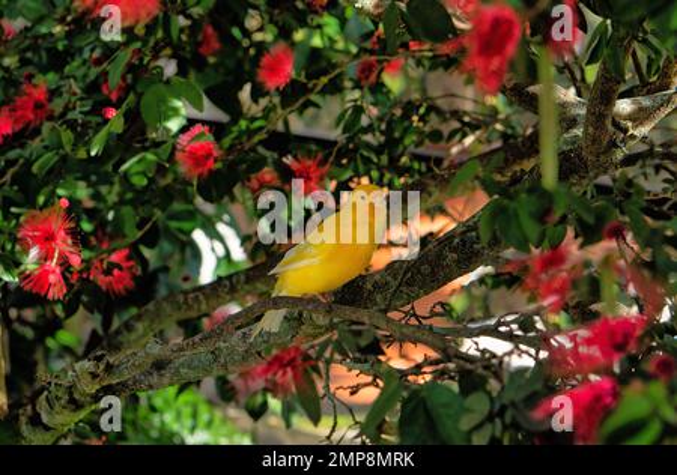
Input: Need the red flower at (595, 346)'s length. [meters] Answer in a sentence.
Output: In real life, the red flower at (595, 346) is about 0.065 m long.
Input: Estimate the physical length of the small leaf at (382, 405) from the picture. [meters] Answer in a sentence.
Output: The longest measurement of the small leaf at (382, 405) is around 0.044 m.
